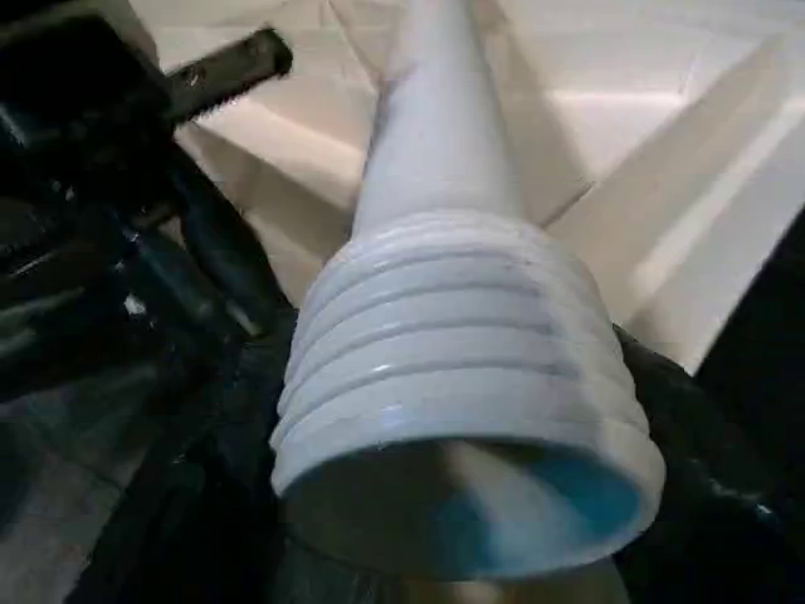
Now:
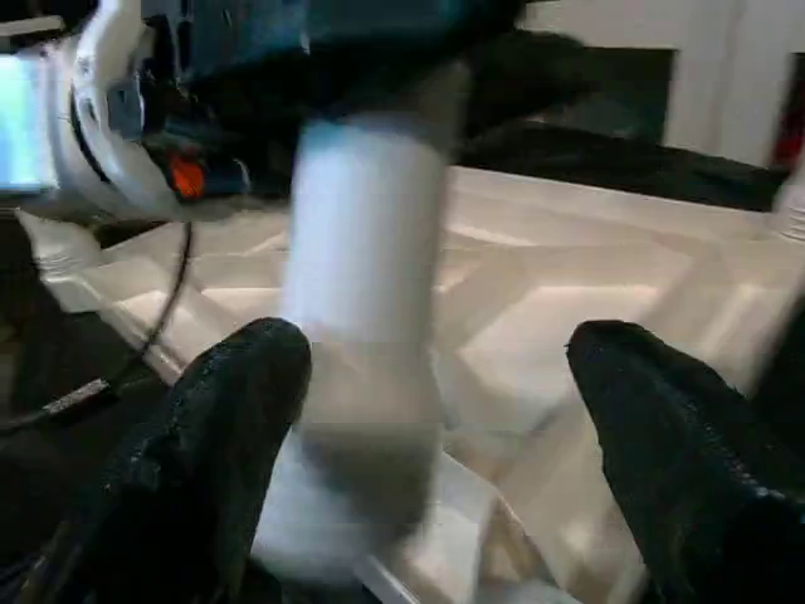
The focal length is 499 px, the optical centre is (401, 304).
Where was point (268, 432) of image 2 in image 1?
on the gripper
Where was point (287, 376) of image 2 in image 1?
on the gripper
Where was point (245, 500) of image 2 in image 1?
on the gripper
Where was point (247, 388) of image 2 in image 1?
on the gripper
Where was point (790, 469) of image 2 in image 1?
on the gripper
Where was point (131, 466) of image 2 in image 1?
on the gripper
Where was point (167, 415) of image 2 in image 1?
on the gripper
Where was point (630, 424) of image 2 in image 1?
on the gripper
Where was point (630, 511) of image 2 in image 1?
on the gripper
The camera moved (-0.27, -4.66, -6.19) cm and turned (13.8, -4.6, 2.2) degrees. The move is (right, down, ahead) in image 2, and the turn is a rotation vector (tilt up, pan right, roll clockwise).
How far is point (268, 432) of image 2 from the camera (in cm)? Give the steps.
Same point in image 1: it moves with the camera, so can't triangulate
Depth ≈ 8.3 cm
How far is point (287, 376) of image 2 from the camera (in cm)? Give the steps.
Same point in image 1: it moves with the camera, so can't triangulate
Depth ≈ 9.2 cm
